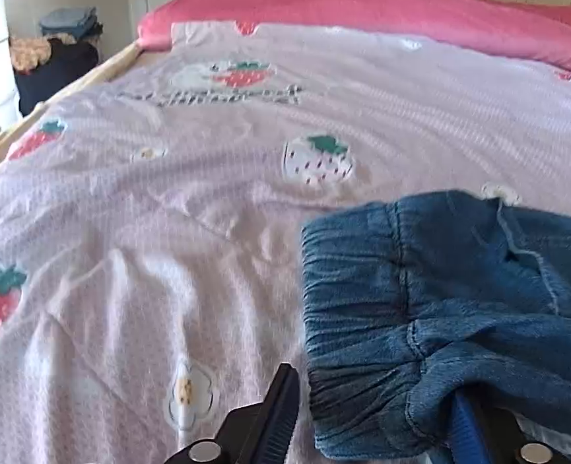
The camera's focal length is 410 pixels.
depth of the spot at pixel (46, 129)
a) 14.1 centimetres
b) 38.2 centimetres
c) 23.2 centimetres
b)
depth of the spot at pixel (521, 43)
a) 128.7 centimetres
b) 257.0 centimetres
c) 32.2 centimetres
d) 64.4 centimetres
d)
depth of the spot at pixel (432, 319)
a) 5.8 centimetres
b) 12.2 centimetres
c) 2.7 centimetres
b)
depth of the spot at pixel (463, 355)
a) 10.2 centimetres
b) 1.7 centimetres
c) 3.1 centimetres
d) 5.7 centimetres
a)
depth of the spot at pixel (156, 306)
a) 5.0 centimetres
b) 9.9 centimetres
c) 2.5 centimetres
d) 19.5 centimetres
d)
depth of the spot at pixel (289, 39)
a) 66.4 centimetres
b) 32.3 centimetres
a)
In this image, is the spot at pixel (490, 149) over 17 centimetres away from the camera?
a) Yes
b) No
a)
